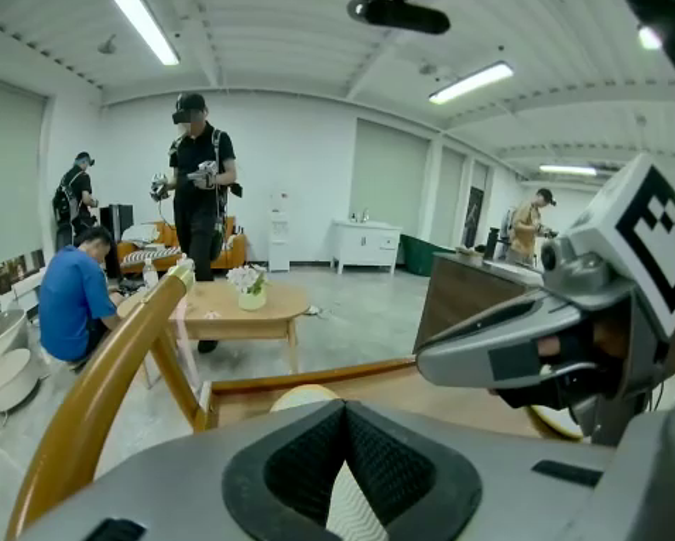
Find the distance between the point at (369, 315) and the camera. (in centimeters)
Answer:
approximately 193.3cm
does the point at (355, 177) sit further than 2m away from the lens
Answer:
yes
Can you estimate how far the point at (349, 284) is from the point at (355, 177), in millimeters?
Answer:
approximately 1804mm
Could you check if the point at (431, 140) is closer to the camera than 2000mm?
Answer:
no
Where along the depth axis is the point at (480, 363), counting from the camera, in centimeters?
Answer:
approximately 9.9cm
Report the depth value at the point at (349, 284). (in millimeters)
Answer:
approximately 2757mm
